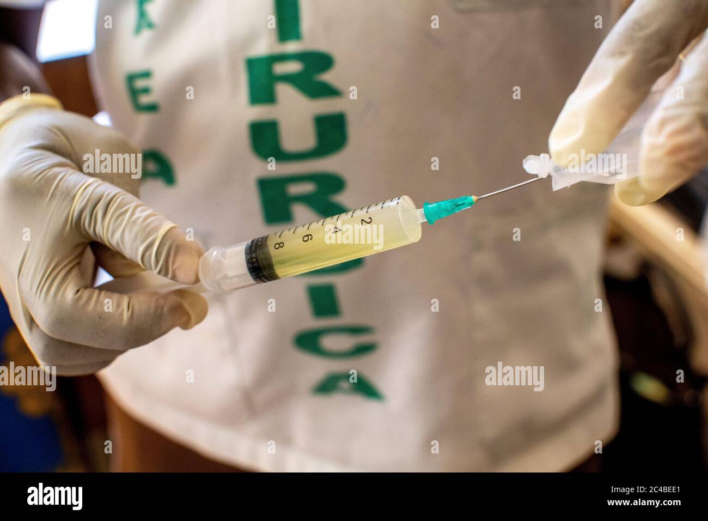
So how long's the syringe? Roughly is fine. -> 163 mm
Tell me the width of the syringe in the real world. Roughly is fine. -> 16 mm
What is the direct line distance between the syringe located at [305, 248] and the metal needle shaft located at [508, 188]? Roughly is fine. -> 79 mm
